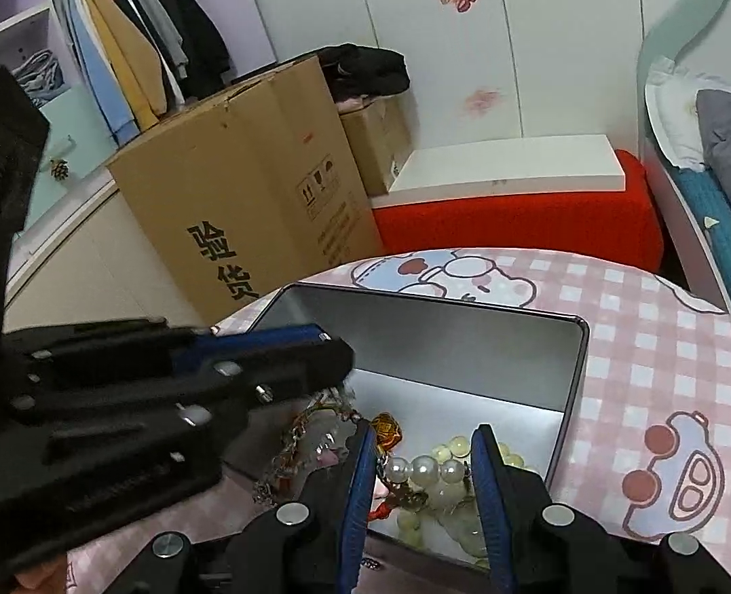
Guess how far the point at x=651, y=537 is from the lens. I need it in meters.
approx. 0.117 meters

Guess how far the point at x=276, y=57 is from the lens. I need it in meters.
approx. 1.218 meters

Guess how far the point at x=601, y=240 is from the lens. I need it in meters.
approx. 0.943 meters

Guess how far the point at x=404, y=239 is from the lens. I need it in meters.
approx. 1.139 meters

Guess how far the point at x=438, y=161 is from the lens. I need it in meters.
approx. 1.204 meters

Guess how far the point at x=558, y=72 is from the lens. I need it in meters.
approx. 1.010 meters

